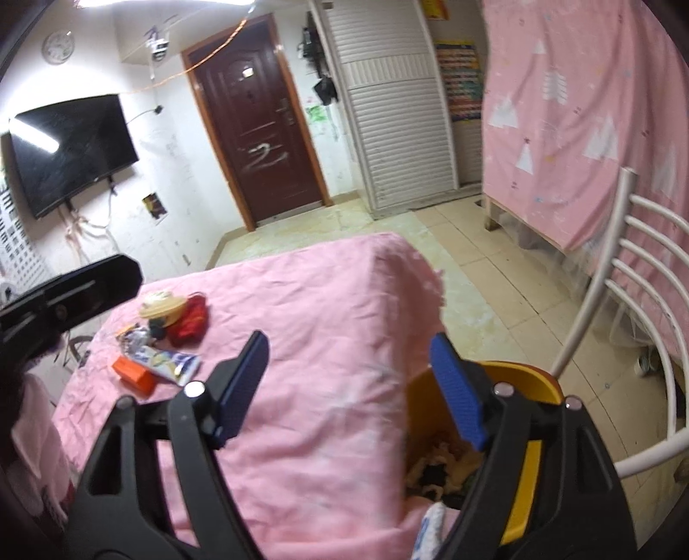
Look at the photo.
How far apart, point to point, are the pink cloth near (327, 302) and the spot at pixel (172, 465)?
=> ~0.22 m
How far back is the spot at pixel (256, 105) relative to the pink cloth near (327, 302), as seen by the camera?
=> ~1.69 m
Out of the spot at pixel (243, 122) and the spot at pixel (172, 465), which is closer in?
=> The spot at pixel (172, 465)
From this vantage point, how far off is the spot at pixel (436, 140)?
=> ~1.74 m
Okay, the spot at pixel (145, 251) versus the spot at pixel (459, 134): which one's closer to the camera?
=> The spot at pixel (145, 251)
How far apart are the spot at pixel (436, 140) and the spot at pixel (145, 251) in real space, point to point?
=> ~2.16 m
